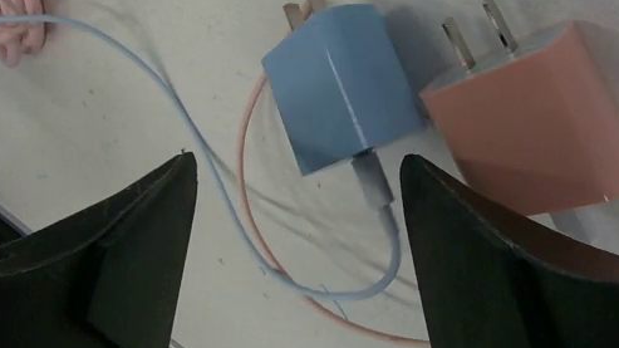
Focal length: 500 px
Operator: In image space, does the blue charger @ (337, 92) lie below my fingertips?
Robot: no
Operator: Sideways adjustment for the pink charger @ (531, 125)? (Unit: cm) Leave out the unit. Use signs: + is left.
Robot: -5.8
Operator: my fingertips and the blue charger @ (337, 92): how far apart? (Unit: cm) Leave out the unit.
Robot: 2.5
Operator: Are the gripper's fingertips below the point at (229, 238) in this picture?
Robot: no
